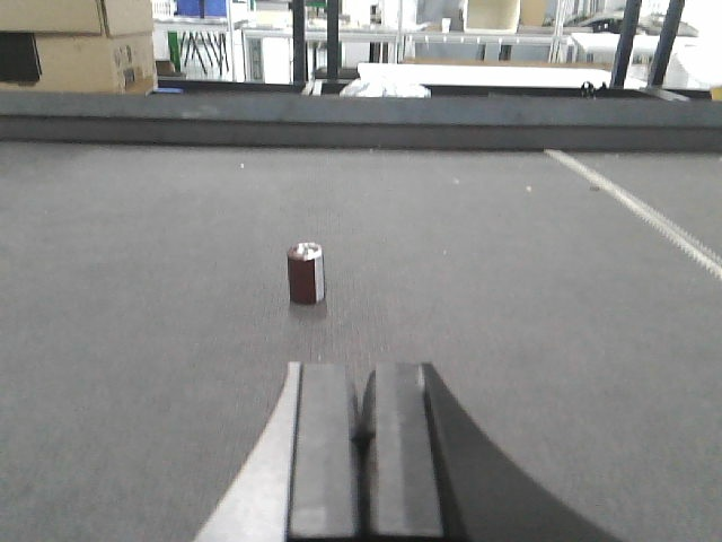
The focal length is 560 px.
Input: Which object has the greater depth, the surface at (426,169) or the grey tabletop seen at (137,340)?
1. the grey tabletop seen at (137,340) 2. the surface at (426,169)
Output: 2
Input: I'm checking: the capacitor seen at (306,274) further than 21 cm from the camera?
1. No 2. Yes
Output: 2
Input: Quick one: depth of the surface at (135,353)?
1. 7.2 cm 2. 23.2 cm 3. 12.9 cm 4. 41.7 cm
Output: 4
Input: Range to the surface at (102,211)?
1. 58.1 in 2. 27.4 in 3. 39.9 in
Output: 2
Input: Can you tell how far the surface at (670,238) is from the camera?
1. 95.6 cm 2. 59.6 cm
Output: 2
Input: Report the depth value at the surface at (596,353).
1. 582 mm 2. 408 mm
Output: 2
